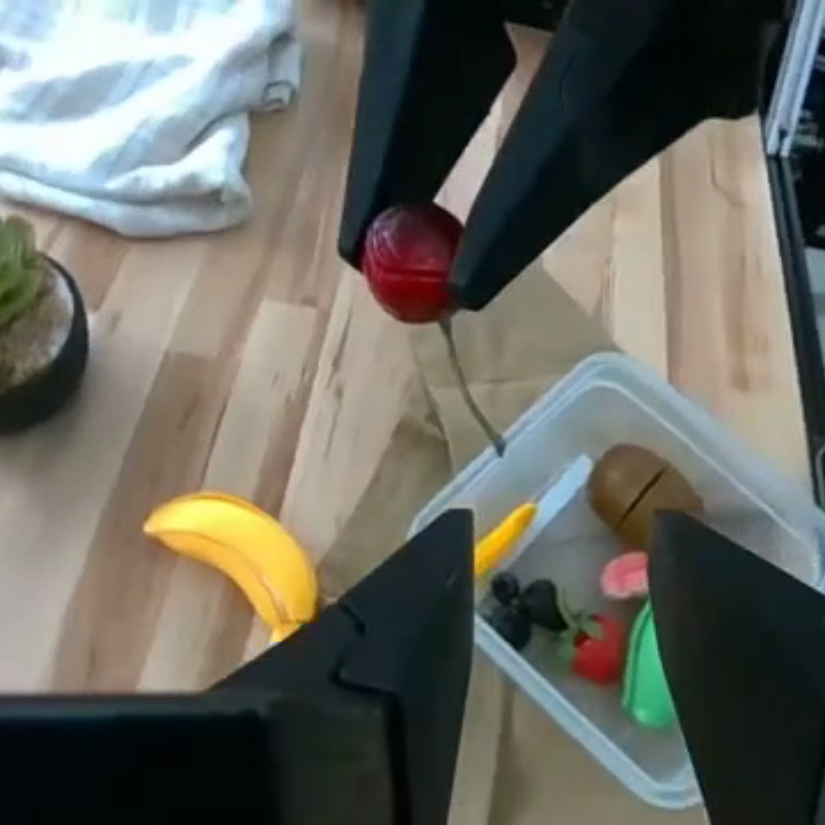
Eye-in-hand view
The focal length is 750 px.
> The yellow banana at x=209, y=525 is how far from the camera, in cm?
36.1 cm
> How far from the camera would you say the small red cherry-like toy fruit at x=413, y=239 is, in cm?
14.4 cm
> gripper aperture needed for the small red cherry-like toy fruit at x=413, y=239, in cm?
1.8 cm
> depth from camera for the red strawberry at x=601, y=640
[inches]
14.7 in
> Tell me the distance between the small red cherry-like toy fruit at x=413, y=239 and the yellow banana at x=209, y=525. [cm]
26.6 cm
